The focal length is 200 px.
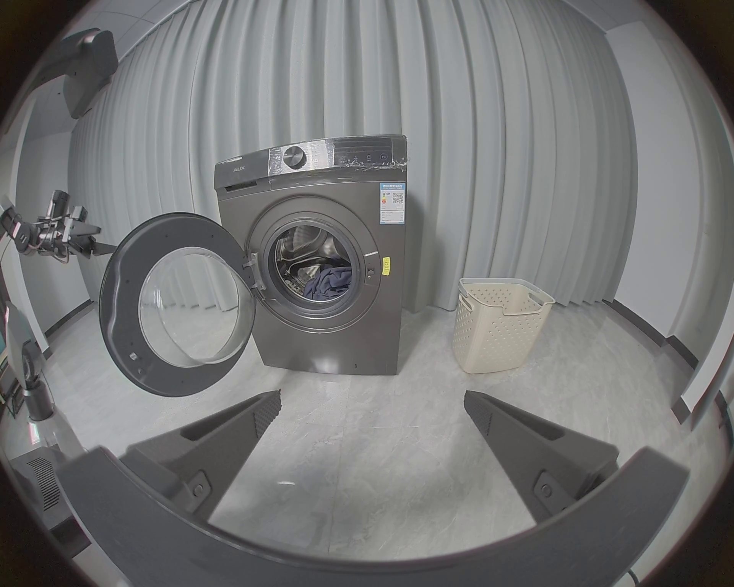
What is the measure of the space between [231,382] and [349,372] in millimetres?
531

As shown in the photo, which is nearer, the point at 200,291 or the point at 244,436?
the point at 244,436

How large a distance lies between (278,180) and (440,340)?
988 millimetres

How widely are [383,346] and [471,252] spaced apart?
0.80 m

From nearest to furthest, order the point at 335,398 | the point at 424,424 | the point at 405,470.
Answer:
1. the point at 405,470
2. the point at 424,424
3. the point at 335,398

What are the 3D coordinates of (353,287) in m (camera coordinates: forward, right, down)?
(0.616, -0.042, -0.017)

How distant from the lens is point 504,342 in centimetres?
67.6

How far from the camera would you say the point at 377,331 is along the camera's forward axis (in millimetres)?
677

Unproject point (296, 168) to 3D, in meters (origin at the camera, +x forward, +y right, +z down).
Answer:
(0.458, -0.187, -0.332)

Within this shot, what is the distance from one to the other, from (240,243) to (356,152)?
17.74 inches

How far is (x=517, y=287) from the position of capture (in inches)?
32.34

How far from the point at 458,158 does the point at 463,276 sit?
2.216 feet

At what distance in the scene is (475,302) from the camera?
66.3 centimetres

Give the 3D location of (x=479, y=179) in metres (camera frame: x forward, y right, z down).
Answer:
(0.900, 0.610, -0.622)

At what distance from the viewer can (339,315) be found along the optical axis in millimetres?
663

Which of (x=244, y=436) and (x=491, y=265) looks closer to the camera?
(x=244, y=436)

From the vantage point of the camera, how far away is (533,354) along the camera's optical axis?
2.654 ft

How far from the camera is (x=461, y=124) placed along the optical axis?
764mm

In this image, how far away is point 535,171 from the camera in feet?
2.72

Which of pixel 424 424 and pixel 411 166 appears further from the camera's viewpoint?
pixel 411 166

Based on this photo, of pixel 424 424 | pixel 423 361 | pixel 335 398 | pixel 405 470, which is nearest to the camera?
pixel 405 470

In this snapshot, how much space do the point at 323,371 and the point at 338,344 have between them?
17.7 cm

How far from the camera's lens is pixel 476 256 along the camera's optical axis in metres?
1.08
